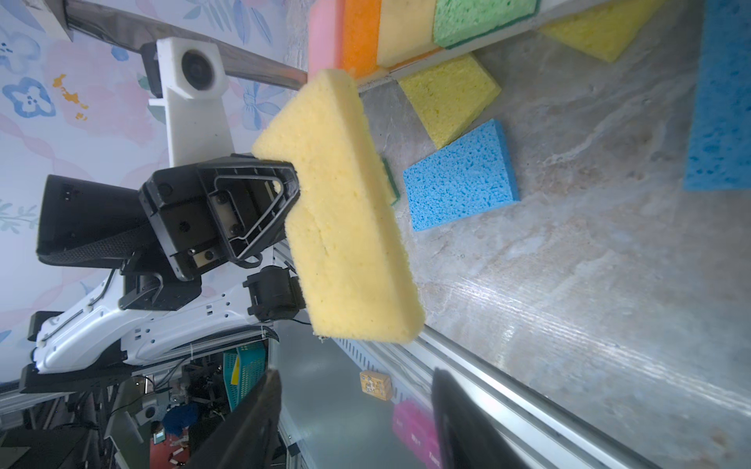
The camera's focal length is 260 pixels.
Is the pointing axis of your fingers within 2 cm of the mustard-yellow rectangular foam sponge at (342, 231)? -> No
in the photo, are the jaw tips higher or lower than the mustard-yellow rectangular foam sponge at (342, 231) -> Lower
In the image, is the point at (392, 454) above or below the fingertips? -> Below
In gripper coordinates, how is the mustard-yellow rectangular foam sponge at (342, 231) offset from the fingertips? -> 0.9 cm to the left, 3.0 cm up and 5.6 cm forward
